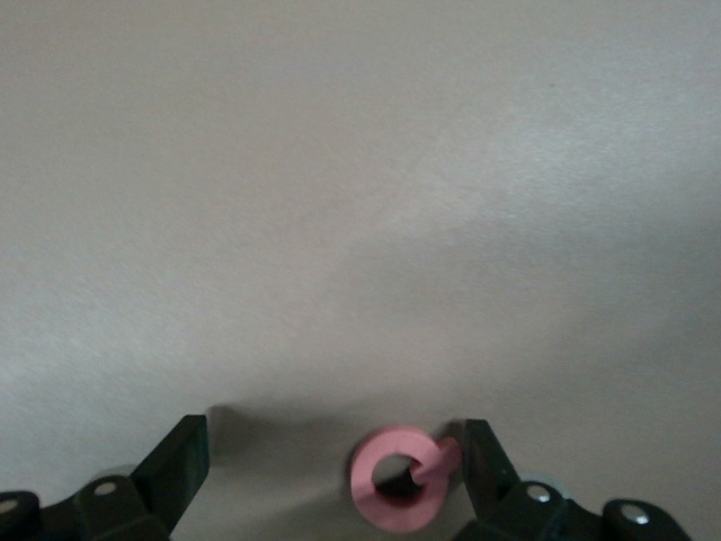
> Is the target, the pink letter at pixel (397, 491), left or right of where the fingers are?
right
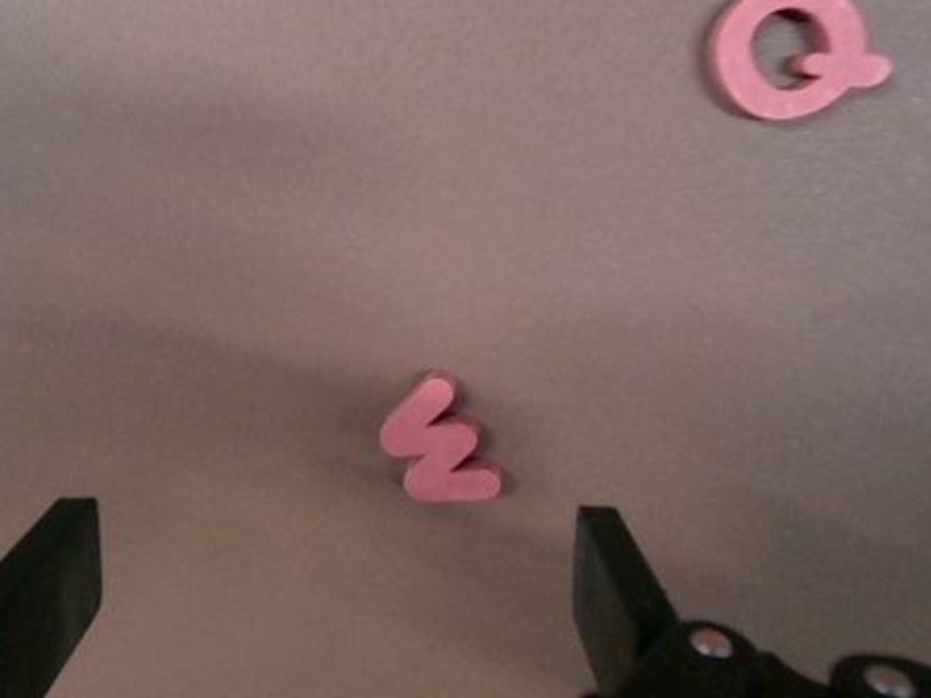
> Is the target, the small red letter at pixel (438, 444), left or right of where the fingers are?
right
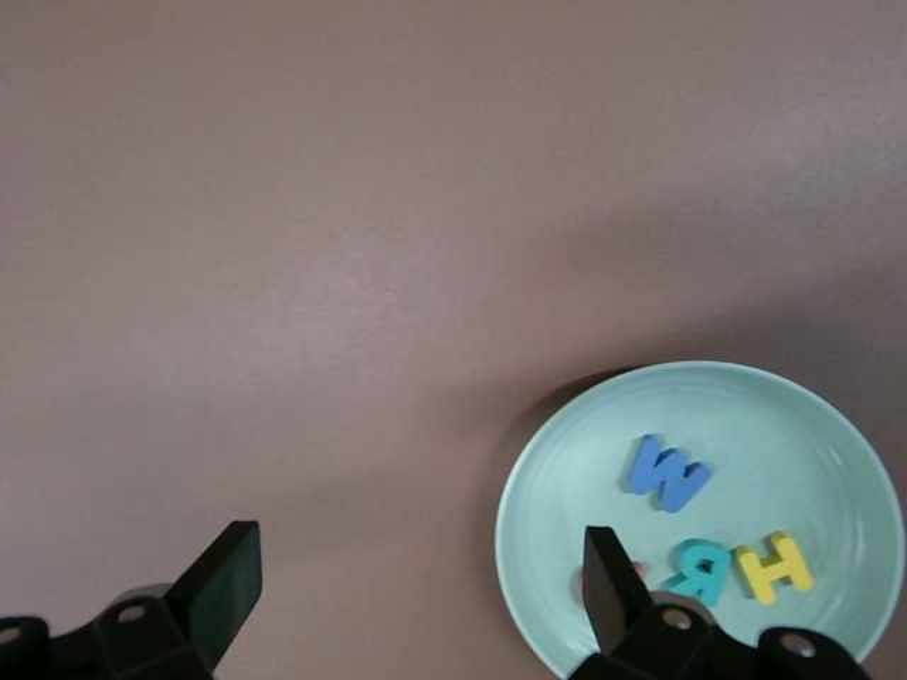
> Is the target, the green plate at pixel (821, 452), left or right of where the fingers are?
right
